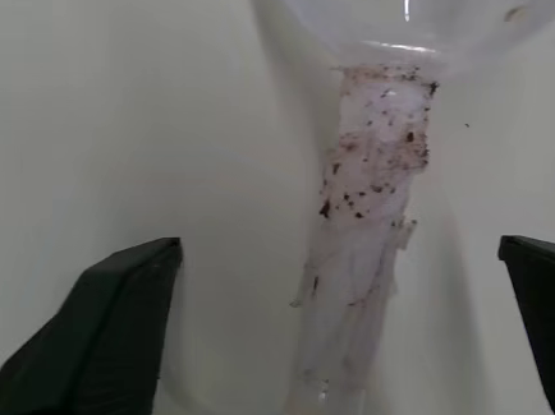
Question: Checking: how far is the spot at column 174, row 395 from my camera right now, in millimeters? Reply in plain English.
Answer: The camera sees the spot at column 174, row 395 at a depth of 100 millimeters.

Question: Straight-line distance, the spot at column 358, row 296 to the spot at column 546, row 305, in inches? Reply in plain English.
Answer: As the crow flies, the spot at column 358, row 296 to the spot at column 546, row 305 is 1.2 inches.

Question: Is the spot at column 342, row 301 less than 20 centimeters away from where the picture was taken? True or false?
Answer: true

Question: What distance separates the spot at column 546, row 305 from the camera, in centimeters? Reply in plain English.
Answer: From the lens, the spot at column 546, row 305 is about 8.3 centimeters away.

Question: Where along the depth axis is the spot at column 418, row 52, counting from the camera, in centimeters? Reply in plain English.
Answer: Looking through the camera, the spot at column 418, row 52 is about 10.5 centimeters away.

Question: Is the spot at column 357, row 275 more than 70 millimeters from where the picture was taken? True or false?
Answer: true

